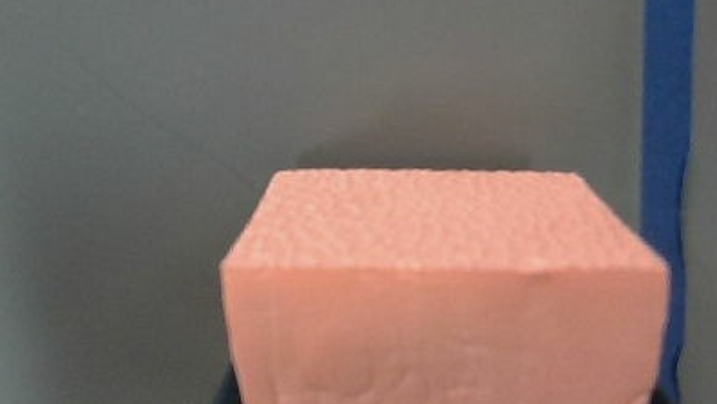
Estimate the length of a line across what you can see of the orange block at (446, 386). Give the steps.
True size ≈ 5.8 cm
Edge pixels: (241, 386), (650, 386)
Size in pixels = 650 − 241 = 409 px
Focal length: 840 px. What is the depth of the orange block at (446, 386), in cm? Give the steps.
Depth = focal length × true size ÷ size in pixels = 840 × 5.8 ÷ 409 = 11.9 cm
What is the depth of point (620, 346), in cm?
11.7
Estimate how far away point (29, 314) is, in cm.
18.0
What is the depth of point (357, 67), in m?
0.171
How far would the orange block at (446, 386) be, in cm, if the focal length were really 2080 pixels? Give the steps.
Depth = focal length × true size ÷ size in pixels = 2080 × 5.8 ÷ 409 = 29.5 cm
